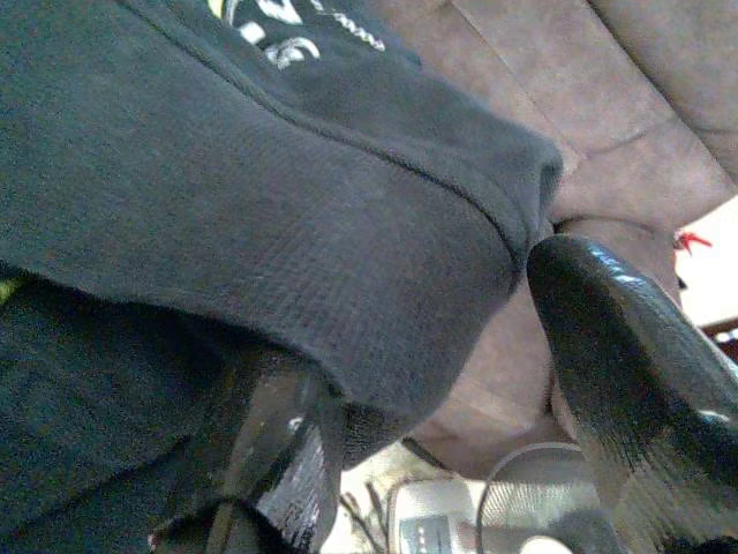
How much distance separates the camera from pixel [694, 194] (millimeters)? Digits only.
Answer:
937
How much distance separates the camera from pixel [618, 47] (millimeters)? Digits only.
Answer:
841
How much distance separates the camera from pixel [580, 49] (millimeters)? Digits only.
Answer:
838
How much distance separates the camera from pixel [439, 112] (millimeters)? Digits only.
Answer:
133
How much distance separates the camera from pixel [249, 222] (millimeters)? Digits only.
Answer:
74
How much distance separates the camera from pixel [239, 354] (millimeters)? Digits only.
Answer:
66
